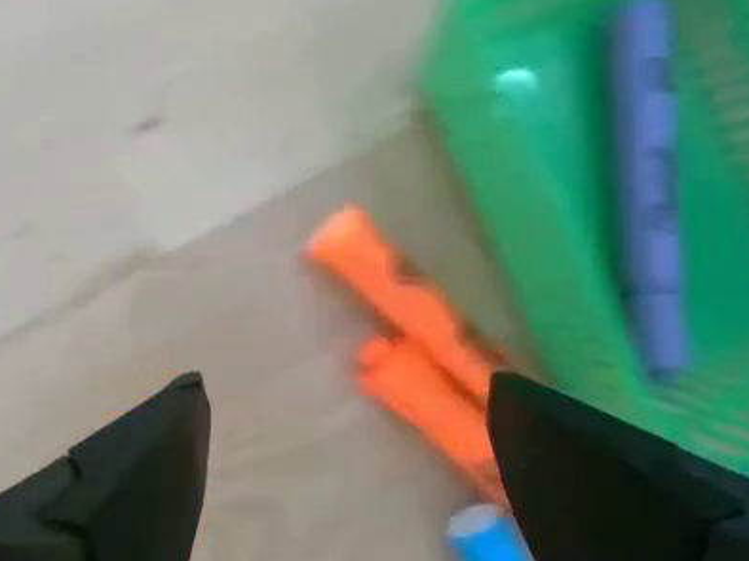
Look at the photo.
<question>Tell me which way, left or right, the TCP should go for the light blue marker near (483,537).</question>
<answer>right</answer>
<question>Does the orange marker near (403,379) appear on the right-hand side relative to the gripper? True or false?</question>
<answer>True.</answer>
<question>I need the offset from my fingertips to the purple marker near (645,97) along my own left/right, up/down and forward/back axes. (in inches)</question>
<answer>4.0 right / 1.8 up / 4.1 forward</answer>
<question>gripper pushed 7 inches where it points... still short of the orange marker near (403,379)? True or false?</question>
<answer>False.</answer>
<question>In the gripper frame, what's the up/down move from the current aim to the light blue marker near (483,537) in inches?</question>
<answer>3.2 down</answer>
<question>What's the camera's distance to the light blue marker near (483,537) in inches? Just the number.</question>
<answer>7.4</answer>
